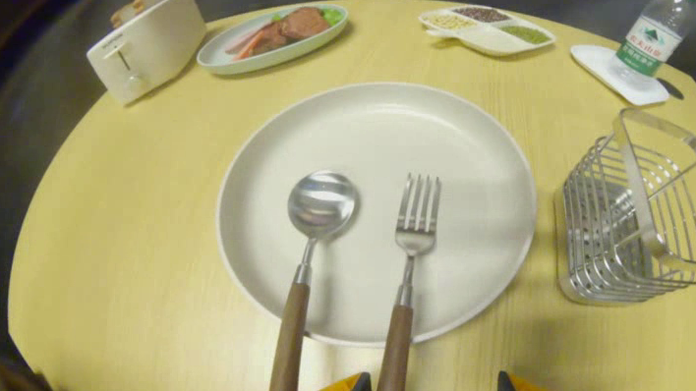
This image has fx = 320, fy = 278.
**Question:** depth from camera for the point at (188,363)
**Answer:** 0.192 m

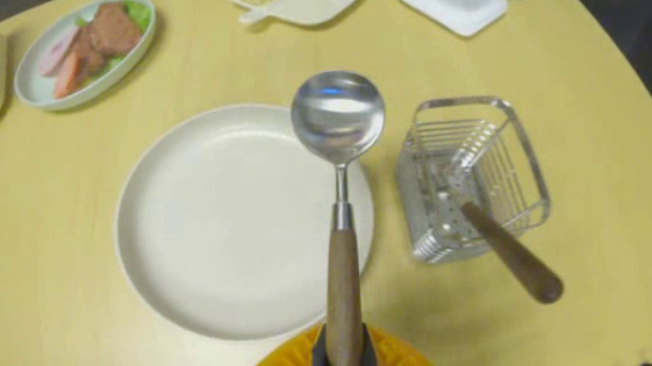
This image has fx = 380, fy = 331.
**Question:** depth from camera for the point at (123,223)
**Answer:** 0.290 m

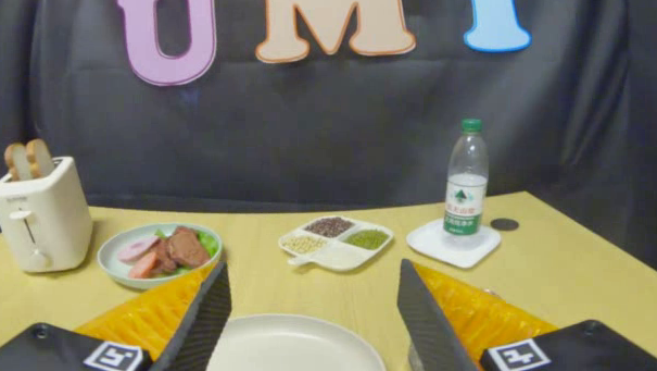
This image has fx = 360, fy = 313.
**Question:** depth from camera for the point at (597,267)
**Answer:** 0.421 m

